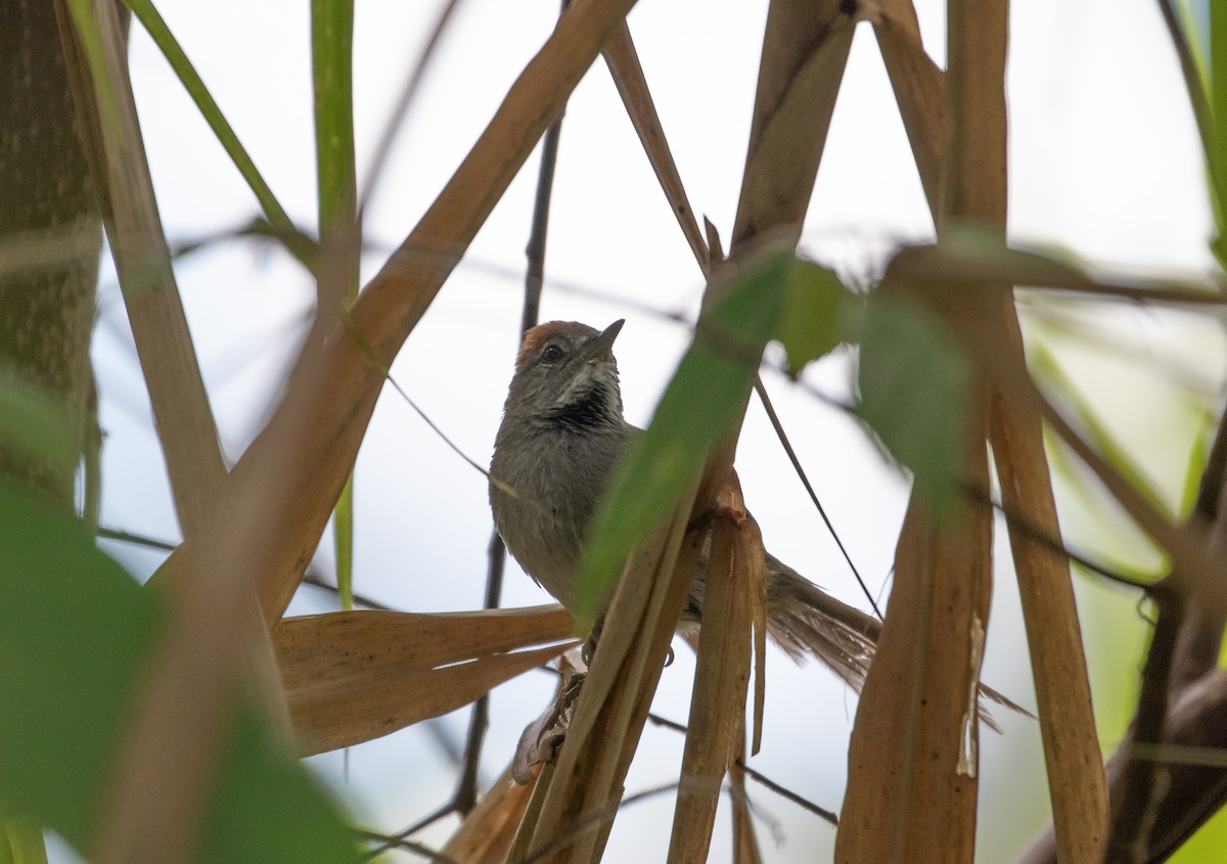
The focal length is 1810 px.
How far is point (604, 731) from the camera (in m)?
0.298
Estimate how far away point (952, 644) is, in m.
0.298
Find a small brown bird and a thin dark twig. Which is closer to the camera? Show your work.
Small brown bird: pixel (578, 471), depth ≈ 52.0 cm
Thin dark twig: pixel (481, 703), depth ≈ 45.8 cm
Compare the depths: 45.8 < 52.0
Closer: thin dark twig
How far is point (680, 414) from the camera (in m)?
0.253
